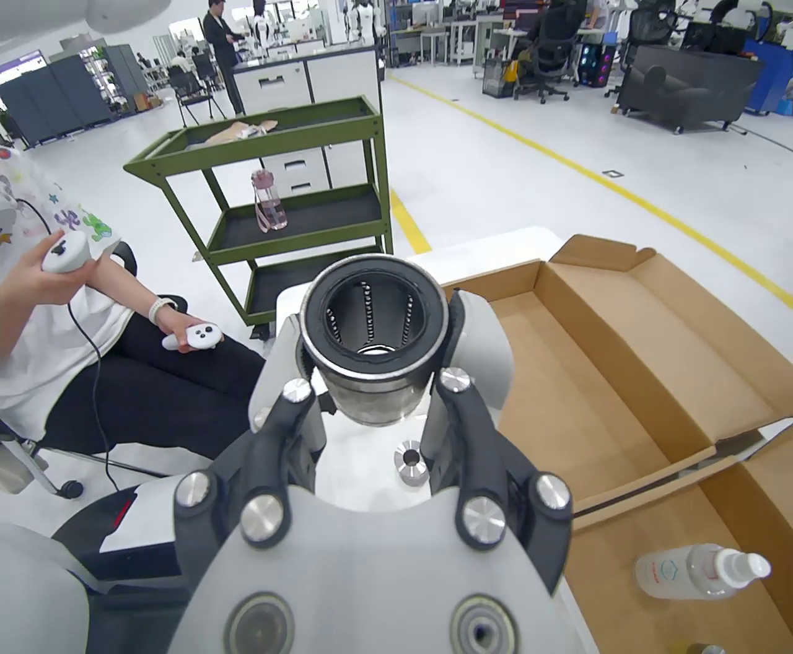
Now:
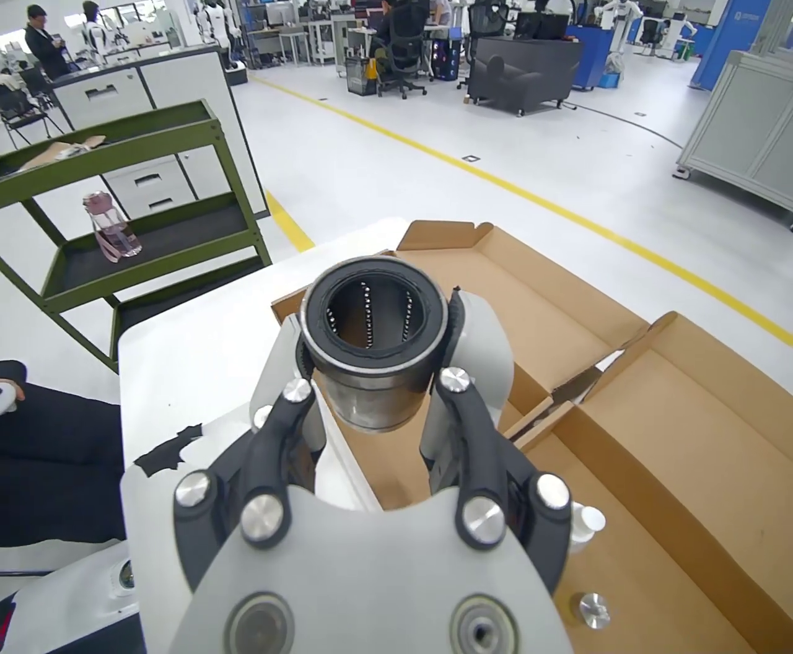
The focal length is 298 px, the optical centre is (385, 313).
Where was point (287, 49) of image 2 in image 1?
[425, 48]
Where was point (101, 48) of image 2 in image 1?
[264, 41]
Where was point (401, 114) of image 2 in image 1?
[537, 119]
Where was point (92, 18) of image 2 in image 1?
[259, 12]
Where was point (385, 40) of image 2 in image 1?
[533, 42]
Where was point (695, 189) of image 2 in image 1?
out of view
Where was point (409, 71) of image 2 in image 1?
[552, 75]
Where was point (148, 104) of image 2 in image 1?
[308, 96]
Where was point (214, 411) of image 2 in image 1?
hidden
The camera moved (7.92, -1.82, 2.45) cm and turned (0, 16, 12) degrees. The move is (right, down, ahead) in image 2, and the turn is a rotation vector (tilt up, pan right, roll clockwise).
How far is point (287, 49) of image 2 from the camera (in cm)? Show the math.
Same point in image 1: (425, 48)
Lens distortion: too large to triangulate
Depth by eye: about 497.2 cm
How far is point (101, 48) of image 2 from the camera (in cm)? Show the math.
Same point in image 1: (264, 41)
Lens distortion: too large to triangulate
Depth by eye: about 330.2 cm
